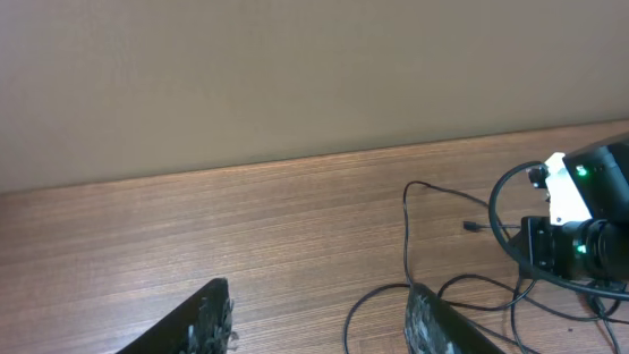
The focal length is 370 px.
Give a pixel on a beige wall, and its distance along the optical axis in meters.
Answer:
(298, 56), 0.462 meters

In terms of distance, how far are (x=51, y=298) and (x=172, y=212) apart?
0.611 feet

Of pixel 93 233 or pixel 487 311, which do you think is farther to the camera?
pixel 93 233

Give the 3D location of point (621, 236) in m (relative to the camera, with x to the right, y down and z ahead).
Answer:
(0.239, 0.046, 0.279)

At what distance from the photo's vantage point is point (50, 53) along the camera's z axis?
0.427 m

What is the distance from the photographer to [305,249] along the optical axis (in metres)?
0.509

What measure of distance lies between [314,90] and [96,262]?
390 millimetres

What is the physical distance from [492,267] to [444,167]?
0.167m

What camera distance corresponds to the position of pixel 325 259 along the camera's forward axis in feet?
1.633

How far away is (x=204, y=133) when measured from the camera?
555mm

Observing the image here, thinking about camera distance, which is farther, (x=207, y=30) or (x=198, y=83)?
(x=198, y=83)

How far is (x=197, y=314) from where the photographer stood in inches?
2.86

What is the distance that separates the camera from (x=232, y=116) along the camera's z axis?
0.532 m

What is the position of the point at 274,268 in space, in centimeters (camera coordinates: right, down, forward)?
(-5.3, 12.2, 49.6)

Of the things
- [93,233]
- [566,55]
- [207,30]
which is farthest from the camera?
[93,233]

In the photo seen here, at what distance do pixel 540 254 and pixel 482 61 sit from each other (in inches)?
10.60

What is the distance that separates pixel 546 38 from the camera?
0.470 meters

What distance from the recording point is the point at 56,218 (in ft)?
1.882
